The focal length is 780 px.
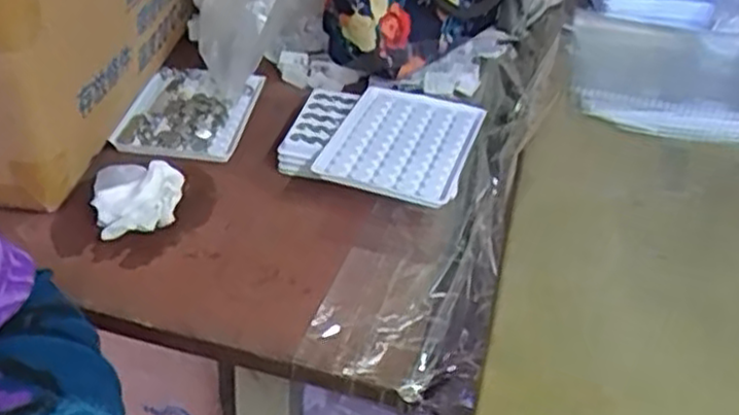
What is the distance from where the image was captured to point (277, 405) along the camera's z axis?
0.53m

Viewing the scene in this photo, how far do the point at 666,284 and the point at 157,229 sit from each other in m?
0.30

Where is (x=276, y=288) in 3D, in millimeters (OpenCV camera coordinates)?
(-55, 48, 461)

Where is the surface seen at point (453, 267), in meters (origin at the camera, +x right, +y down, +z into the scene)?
(0.052, 0.037, 0.481)

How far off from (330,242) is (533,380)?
6.91 inches

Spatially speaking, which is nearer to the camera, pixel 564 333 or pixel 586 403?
pixel 586 403

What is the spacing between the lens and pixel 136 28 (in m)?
0.58

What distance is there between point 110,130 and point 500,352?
13.04 inches

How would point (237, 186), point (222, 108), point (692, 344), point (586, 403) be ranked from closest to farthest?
point (586, 403) → point (692, 344) → point (237, 186) → point (222, 108)

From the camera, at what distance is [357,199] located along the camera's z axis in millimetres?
532

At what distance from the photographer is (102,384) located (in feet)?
1.07

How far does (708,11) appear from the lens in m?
0.67

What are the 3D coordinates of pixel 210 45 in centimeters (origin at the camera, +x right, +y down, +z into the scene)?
(-12.7, -12.9, 61.7)

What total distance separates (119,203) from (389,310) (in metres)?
0.18

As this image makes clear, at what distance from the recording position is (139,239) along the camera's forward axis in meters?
0.49

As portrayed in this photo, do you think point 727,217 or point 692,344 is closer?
point 692,344

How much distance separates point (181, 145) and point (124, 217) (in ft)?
0.34

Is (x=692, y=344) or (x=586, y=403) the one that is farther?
(x=692, y=344)

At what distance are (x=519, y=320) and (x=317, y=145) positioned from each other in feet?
0.69

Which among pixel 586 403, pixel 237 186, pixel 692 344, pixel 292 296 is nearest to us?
pixel 586 403

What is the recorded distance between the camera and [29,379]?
0.30m

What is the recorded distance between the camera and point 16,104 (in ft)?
1.49

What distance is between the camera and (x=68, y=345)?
1.091ft
